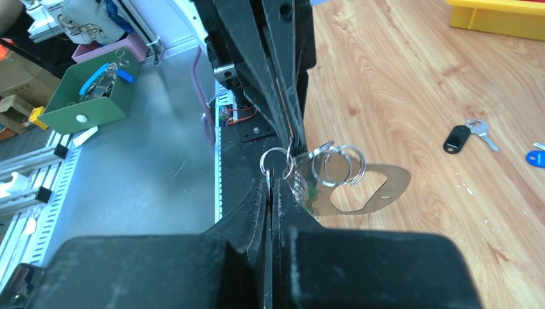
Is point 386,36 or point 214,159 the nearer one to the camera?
point 214,159

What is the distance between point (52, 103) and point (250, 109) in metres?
0.505

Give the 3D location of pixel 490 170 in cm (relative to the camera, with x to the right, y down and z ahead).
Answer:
(27.8, 2.2, 34.4)

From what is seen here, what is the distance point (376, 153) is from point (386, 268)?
15.68 inches

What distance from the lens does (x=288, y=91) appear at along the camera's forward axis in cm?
15.7

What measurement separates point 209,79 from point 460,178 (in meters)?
0.504

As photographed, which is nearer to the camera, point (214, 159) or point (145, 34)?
point (214, 159)

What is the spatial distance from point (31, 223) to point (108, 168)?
18.1 centimetres

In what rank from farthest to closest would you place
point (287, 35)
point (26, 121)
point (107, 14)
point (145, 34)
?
1. point (26, 121)
2. point (145, 34)
3. point (107, 14)
4. point (287, 35)

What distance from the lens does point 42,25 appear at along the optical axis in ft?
3.444

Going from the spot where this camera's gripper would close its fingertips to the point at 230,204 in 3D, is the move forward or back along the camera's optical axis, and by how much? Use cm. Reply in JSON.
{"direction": "forward", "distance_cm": 27.7}

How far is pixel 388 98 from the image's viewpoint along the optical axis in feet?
1.467

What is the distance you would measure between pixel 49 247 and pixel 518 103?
0.792m

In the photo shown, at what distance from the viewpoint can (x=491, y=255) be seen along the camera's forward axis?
0.298 metres

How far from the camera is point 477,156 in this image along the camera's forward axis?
1.171 feet

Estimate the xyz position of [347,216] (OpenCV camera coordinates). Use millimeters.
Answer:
(103, 85, 366)

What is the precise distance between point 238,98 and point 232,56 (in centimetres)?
31.8

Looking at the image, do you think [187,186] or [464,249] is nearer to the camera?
[464,249]

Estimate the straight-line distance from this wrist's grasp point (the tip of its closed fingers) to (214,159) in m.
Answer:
0.350

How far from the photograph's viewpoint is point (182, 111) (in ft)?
1.917

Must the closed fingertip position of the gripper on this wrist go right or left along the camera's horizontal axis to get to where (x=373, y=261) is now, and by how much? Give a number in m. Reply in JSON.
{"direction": "right", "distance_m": 0.018}

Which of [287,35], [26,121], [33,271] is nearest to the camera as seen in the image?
[287,35]

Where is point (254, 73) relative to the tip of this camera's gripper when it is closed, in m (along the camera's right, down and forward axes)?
(-0.003, -0.064, 0.009)

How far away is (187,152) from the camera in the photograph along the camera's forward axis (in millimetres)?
516

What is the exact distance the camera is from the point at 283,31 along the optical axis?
153mm

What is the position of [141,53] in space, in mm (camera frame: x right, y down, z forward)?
(-344, -268, 736)

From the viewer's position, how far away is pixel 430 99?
1.389 feet
